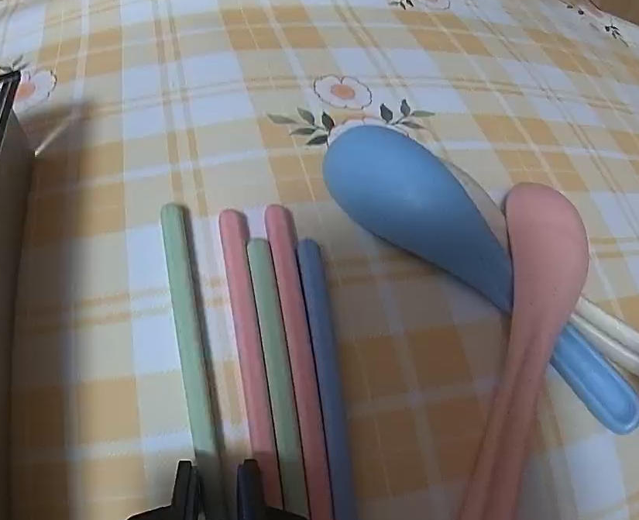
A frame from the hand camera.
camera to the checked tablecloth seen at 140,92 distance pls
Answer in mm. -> Around 201 mm.
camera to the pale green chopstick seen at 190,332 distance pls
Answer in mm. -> Around 141 mm.
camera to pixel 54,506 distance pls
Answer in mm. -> Around 106 mm.
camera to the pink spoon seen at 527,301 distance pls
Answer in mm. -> Around 149 mm.
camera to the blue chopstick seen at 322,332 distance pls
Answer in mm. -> Around 144 mm.
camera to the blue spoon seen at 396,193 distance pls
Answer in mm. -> Around 158 mm.
